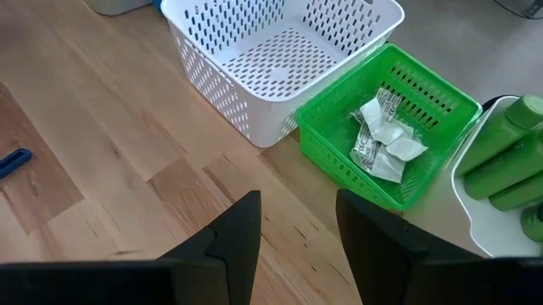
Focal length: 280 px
Where does the white perforated basket near <266, 49> sit, left or right, with respect to the gripper? Left
Relative to where the hand is now, is the green basket near <438, 110> left or right? Right
How far ahead of the fingertips, along the gripper's axis, is the white perforated basket near <266, 49>? About 26.3 cm
How should the TCP move vertically in its camera image, up or down, to point straight at the white perforated basket near <266, 49>? Up
